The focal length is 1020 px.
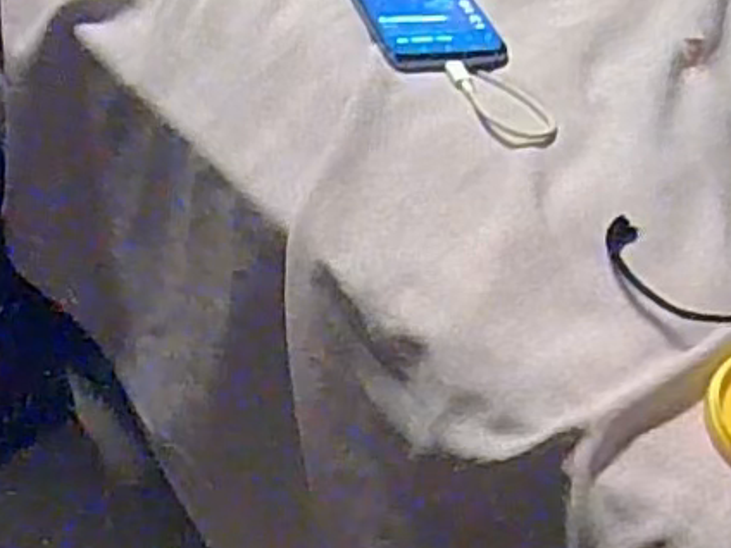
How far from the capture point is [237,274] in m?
0.564

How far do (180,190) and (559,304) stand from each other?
23.7 centimetres

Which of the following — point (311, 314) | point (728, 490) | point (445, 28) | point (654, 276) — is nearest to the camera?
point (728, 490)

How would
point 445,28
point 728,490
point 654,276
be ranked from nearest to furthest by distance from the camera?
point 728,490
point 654,276
point 445,28

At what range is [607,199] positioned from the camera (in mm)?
491

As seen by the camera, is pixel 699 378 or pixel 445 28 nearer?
pixel 699 378

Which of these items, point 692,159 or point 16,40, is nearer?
point 692,159

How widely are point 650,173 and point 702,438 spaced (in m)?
0.143

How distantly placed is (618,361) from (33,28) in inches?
15.84

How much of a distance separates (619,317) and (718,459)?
0.242 ft

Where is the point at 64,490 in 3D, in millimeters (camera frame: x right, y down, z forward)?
(-243, 174, 820)

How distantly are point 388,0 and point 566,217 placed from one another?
182 mm

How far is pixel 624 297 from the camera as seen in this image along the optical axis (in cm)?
46.1

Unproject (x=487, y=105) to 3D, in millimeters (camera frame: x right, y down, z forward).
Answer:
(64, -88, 530)

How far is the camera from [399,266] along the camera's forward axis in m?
0.486

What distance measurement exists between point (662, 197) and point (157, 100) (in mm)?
275

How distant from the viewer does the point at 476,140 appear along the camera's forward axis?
0.510 m

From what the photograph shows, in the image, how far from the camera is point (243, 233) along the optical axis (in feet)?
1.773

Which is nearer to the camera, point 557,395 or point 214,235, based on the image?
point 557,395

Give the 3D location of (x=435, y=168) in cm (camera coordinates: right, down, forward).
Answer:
(3.5, -5.3, 50.5)

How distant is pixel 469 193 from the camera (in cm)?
49.6

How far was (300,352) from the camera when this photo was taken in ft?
1.720

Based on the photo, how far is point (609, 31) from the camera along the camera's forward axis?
1.916 feet
